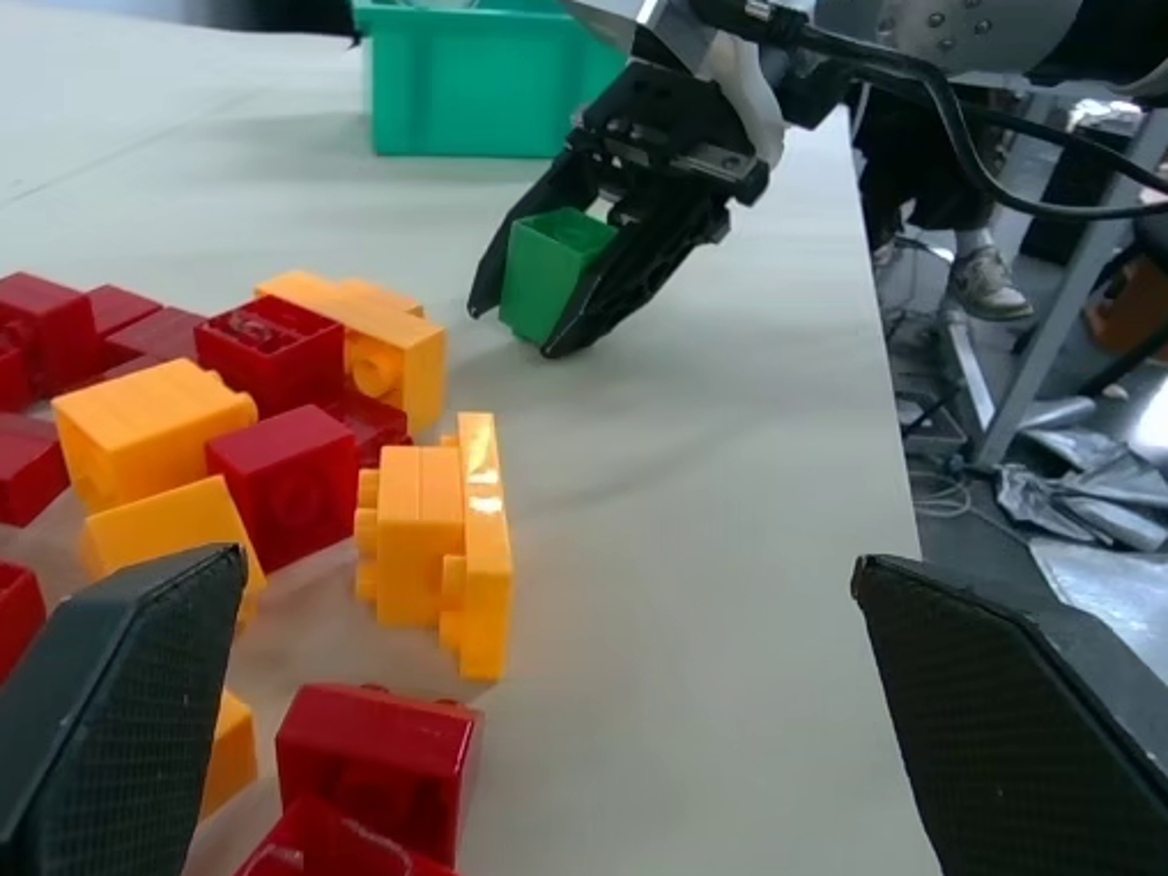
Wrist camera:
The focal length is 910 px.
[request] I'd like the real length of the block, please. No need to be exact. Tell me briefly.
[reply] In the real world, the longest dimension of the block is about 0.05 m.
